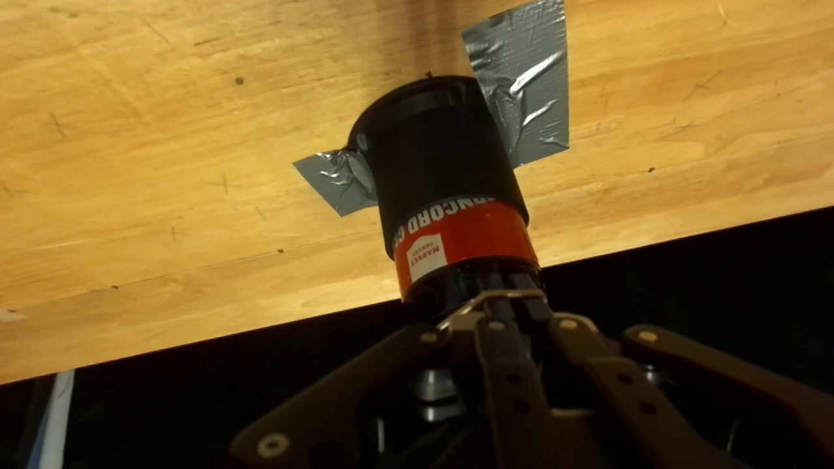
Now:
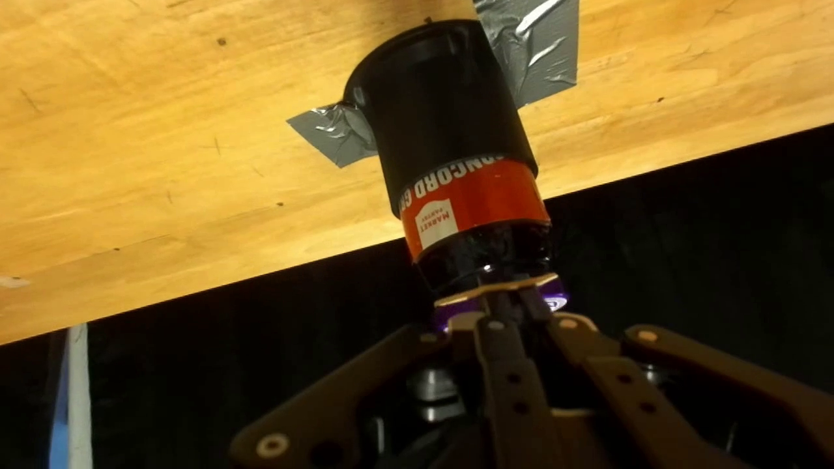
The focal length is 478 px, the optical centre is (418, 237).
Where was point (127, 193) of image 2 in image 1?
[133, 227]
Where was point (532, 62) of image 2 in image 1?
[525, 122]
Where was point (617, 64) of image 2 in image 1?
[607, 130]
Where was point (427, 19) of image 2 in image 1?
[428, 74]
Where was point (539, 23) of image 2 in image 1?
[532, 84]
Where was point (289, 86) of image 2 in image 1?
[298, 129]
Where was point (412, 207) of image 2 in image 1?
[405, 242]
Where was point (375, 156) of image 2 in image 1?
[375, 206]
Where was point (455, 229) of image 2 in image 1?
[444, 262]
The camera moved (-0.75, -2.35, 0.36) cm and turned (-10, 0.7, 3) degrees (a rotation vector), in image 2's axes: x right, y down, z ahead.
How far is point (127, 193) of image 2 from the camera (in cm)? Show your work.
Match in image 1: (133, 227)
Lens distortion: small
Without the rotation = (133, 227) rotated by (10, -0.7, -3) degrees = (118, 158)
Disparity in y = 158 − 193 = -35 px
Pixels from centre = 158 − 237 = -79 px
Depth = (focal length × move down − pixels from centre × move ahead) / disparity = (478 × (-2.35) − (-79) × 0.36) / (-35) = (-1123.3 − (-28.44)) / (-35) = -1094.86 / (-35) = 31.3 cm
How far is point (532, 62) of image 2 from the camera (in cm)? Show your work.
Match in image 1: (525, 122)
Lens distortion: small
Without the rotation = (525, 122) rotated by (10, -0.7, -3) degrees = (516, 24)
Disparity in y = 24 − 62 = -38 px
Pixels from centre = 24 − 237 = -213 px
Depth = (focal length × move down − pixels from centre × move ahead) / disparity = (478 × (-2.35) − (-213) × 0.36) / (-38) = (-1123.3 − (-76.68)) / (-38) = -1046.62 / (-38) = 27.5 cm
